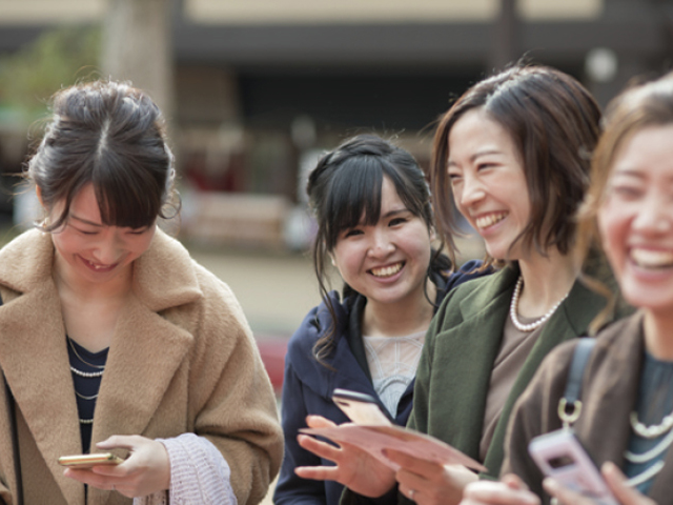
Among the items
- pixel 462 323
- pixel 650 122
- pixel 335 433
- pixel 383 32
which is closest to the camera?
pixel 650 122

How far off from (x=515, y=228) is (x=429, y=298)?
29.4 inches

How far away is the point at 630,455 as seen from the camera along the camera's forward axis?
1.53 meters

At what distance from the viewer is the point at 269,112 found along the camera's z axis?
50.0ft

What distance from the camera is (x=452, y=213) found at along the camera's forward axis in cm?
247

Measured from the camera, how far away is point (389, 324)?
2.85 m

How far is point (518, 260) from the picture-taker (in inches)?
90.3

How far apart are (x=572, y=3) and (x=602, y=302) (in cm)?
1112

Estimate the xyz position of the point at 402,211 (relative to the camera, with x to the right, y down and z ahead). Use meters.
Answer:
(0.20, -0.13, 2.77)

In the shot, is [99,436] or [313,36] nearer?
[99,436]

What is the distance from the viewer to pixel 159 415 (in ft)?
8.27

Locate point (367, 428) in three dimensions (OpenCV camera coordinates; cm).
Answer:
(6, 37, 185)

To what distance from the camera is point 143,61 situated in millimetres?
7494

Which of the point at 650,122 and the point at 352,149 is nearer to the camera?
the point at 650,122

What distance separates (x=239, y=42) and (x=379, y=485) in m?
12.7

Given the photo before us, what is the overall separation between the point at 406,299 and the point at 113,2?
5.69 metres

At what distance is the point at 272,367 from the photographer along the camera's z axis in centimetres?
764

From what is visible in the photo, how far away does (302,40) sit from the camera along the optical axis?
13805 mm

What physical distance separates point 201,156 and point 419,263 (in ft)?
43.6

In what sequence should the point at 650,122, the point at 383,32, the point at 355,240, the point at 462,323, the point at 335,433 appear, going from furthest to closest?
the point at 383,32
the point at 355,240
the point at 462,323
the point at 335,433
the point at 650,122

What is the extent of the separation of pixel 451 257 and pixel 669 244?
1.14m

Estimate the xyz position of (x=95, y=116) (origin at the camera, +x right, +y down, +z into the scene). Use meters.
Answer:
(-0.65, -0.37, 2.41)

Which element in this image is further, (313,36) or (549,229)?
(313,36)
